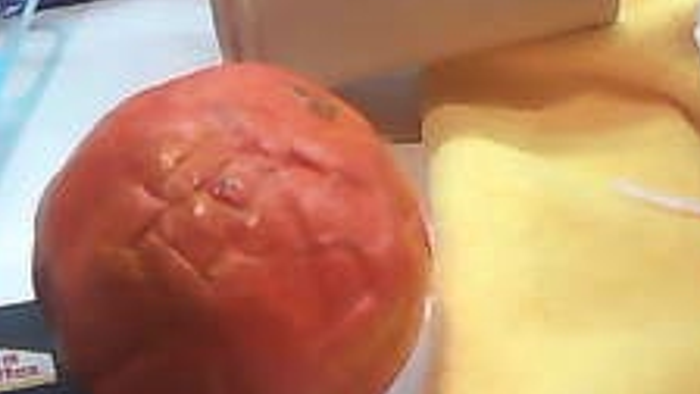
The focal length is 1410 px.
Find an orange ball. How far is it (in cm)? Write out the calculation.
Position in the image: (232, 245)
Edge pixels: (58, 332), (418, 197)
Size in pixels = √((418 − 58)² + (332 − 197)²) = 384 px
True size ≈ 7.2 cm
Distance from the camera = focal length × true size ÷ size in pixels = 1410 × 7.2 ÷ 384 = 26.4 cm
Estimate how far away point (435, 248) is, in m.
0.32
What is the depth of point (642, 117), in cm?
36.4
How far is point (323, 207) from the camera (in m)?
0.25
